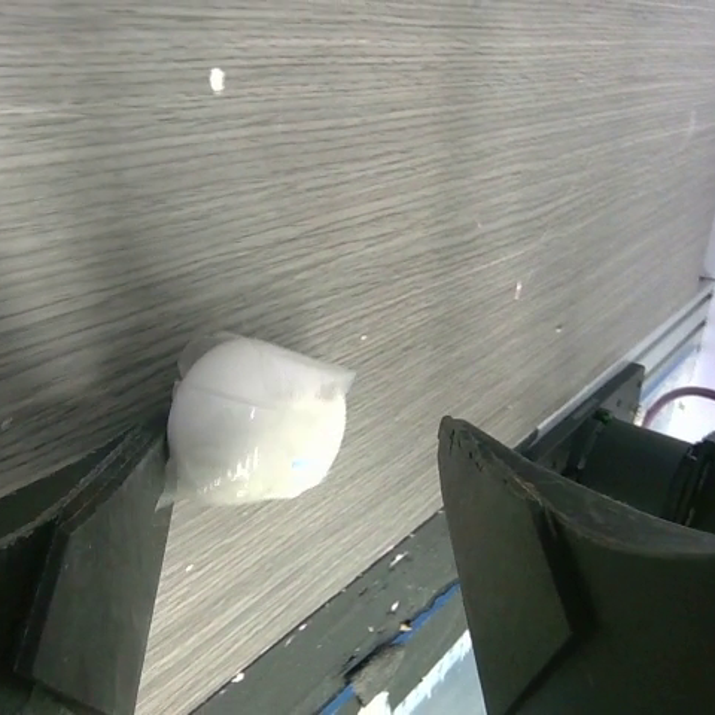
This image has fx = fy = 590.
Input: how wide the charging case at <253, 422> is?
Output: 1.7 in
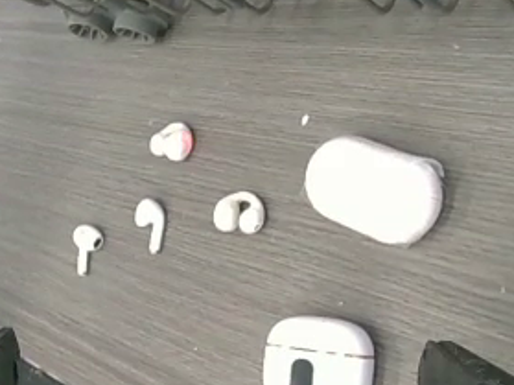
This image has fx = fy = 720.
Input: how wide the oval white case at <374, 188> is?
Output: 1.5 in
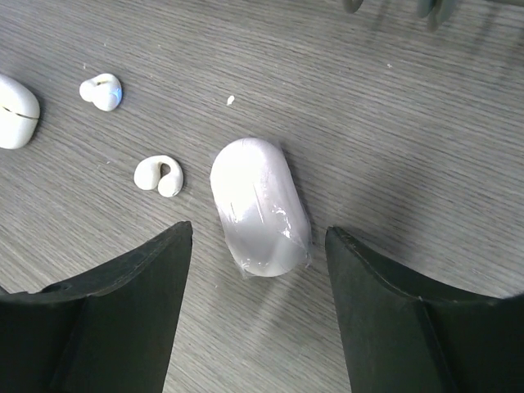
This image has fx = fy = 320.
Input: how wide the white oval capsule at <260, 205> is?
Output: 1.5 in
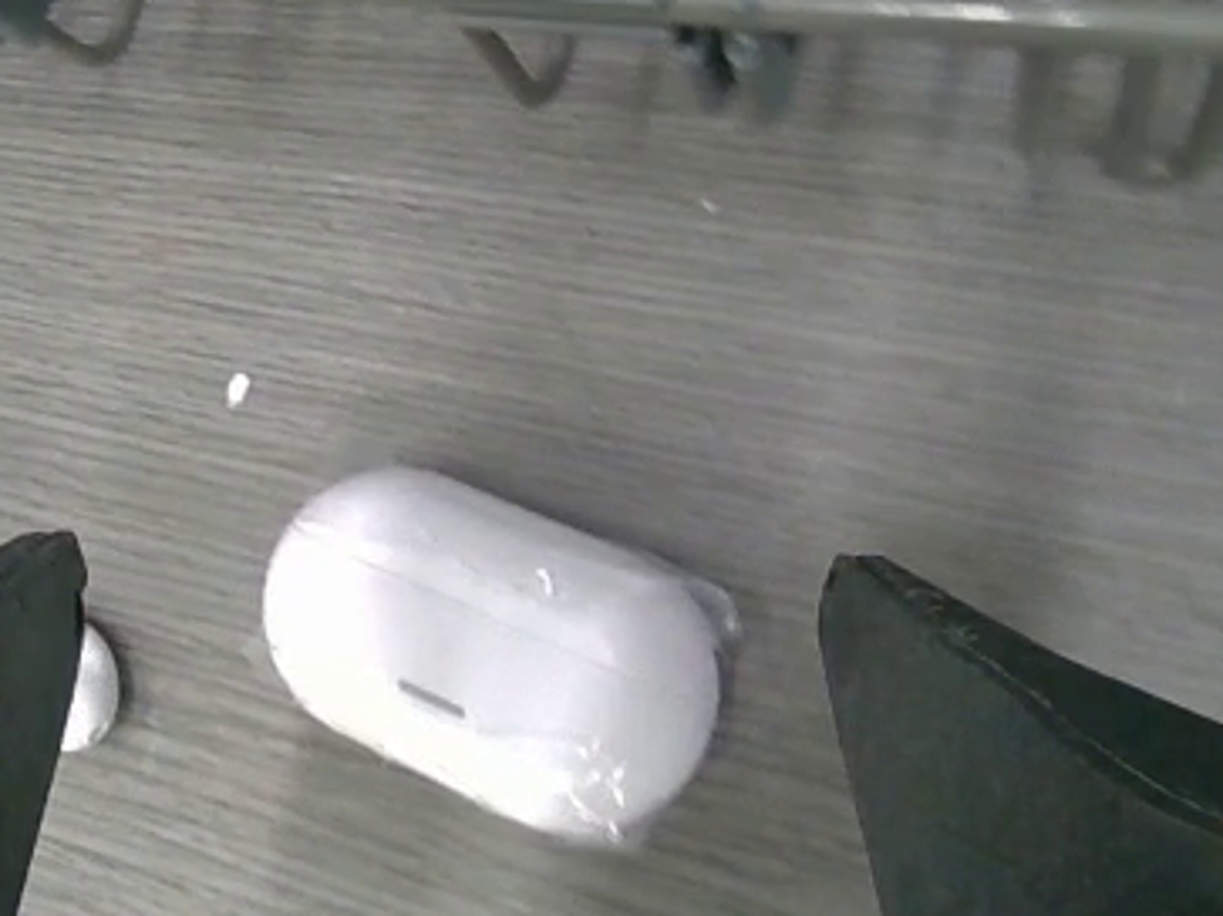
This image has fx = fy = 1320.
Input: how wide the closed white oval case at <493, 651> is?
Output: 1.5 in
